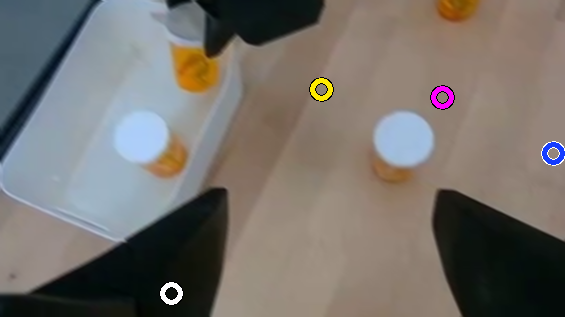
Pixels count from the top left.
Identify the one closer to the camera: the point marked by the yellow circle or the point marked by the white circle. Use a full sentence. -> The point marked by the yellow circle and the point marked by the white circle differ in depth, and the closer of them is the point marked by the white circle.
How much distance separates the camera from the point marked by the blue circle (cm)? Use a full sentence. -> The camera sees the point marked by the blue circle at a depth of 39.6 centimetres.
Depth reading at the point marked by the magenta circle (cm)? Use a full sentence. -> The point marked by the magenta circle has a depth from the camera of 42.4 centimetres.
